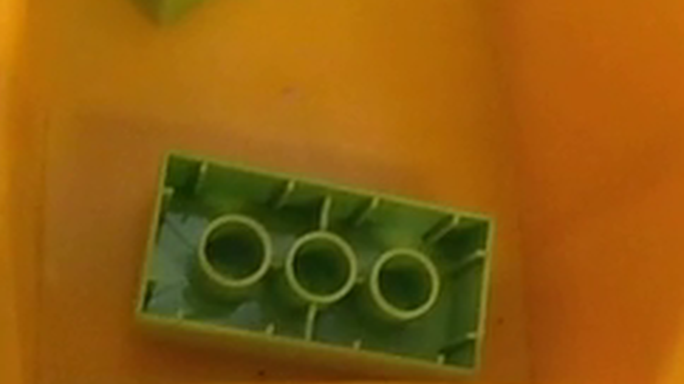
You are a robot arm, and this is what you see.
Operator: teleop here, will the lime green brick at column 363, row 280 fit between the pads at 20 millimetres open?
Robot: no
Operator: length the lime green brick at column 363, row 280 please
Report lengths in mm. Number only.
Robot: 63
Operator: Distance of the lime green brick at column 363, row 280 from the lens? Report lengths in mm. Number only.
Robot: 207
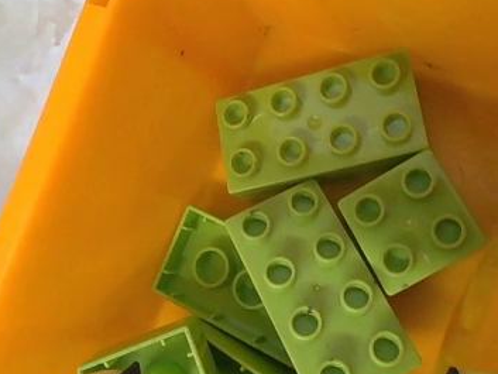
Operator: teleop here, will the lime green lego at column 347, row 117 fit between the pads at 60 millimetres open?
Robot: yes
Operator: length the lime green lego at column 347, row 117 please
Report lengths in mm. Number only.
Robot: 64
Operator: Distance of the lime green lego at column 347, row 117 from the lens? Report lengths in mm. Number only.
Robot: 168
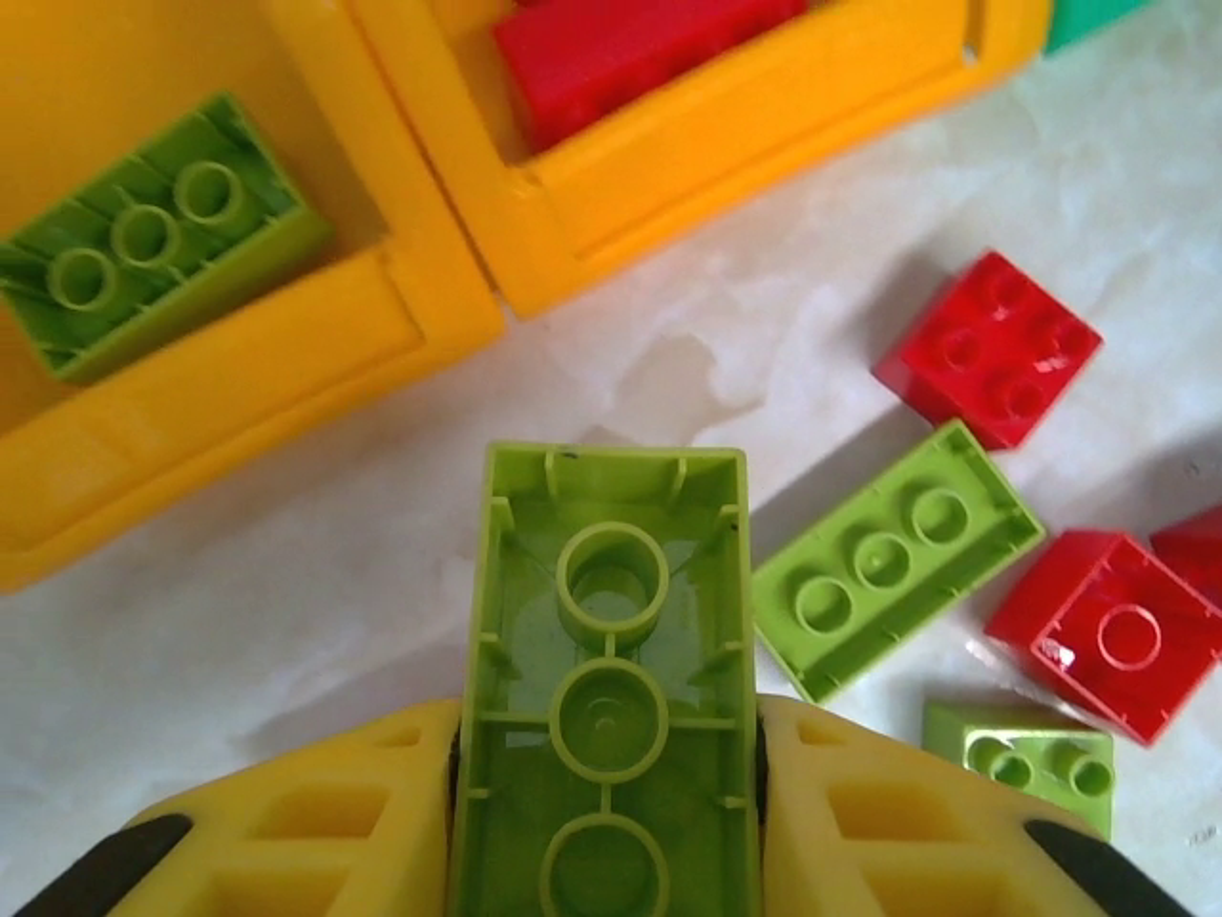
Operator: teleop here, will the red oblong studded plastic brick at column 995, row 352 fit between the pads at 20 millimetres open?
Robot: no
Operator: Distance of the lime green lego at column 604, row 803 from the lens? Report lengths in mm. Number only.
Robot: 79
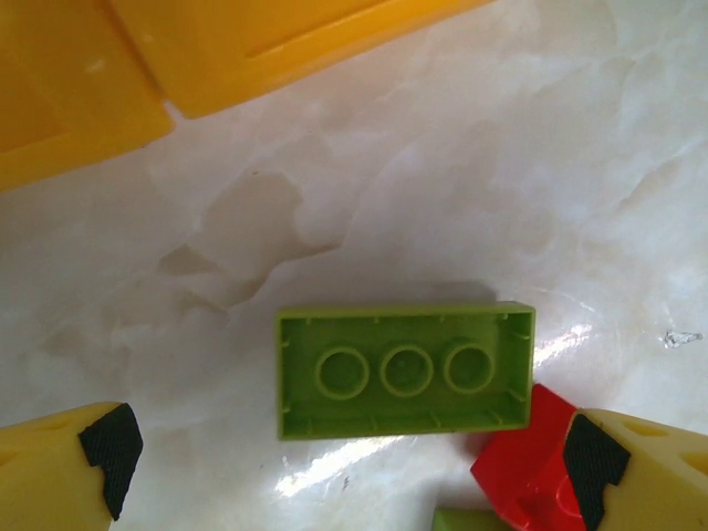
Operator: teleop here, will the small lime green lego at column 384, row 370 fit between the pads at 20 millimetres open?
Robot: no
Operator: Distance of the small lime green lego at column 384, row 370 from the lens? Report lengths in mm. Number only.
Robot: 107
